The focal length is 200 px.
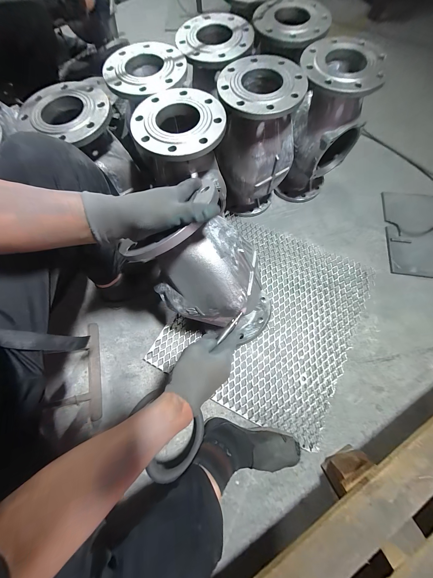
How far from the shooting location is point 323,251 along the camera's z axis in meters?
0.728

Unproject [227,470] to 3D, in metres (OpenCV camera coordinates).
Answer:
(0.026, 0.427, 0.469)

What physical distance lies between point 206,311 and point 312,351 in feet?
1.343

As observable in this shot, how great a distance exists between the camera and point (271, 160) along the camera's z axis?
57.5cm

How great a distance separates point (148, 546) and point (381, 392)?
68.0 centimetres

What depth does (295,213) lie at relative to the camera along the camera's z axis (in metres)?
0.804

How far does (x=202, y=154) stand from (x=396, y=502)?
2.823ft

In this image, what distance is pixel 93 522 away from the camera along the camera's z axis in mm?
217

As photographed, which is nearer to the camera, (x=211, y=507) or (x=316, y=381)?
(x=211, y=507)

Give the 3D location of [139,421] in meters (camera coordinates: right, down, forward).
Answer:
(-0.104, 0.178, 0.268)

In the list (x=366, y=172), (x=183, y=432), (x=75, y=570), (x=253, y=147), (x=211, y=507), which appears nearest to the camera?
(x=75, y=570)

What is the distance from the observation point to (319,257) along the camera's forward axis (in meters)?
0.721

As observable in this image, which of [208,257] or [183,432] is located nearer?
[208,257]

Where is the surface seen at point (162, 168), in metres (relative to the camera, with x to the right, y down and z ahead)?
(-0.140, -0.315, 0.518)

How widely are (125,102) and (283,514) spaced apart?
1.342 metres

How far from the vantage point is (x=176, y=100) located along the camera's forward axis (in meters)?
0.482

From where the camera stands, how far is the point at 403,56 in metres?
1.226

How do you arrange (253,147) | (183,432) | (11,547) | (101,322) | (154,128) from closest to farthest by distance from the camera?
(11,547)
(154,128)
(253,147)
(183,432)
(101,322)

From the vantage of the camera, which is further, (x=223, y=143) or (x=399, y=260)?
(x=399, y=260)

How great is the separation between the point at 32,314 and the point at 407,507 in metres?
0.848

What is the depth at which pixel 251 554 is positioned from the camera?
50.4 centimetres

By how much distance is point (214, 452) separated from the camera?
0.486 m

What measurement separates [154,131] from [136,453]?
0.591 meters
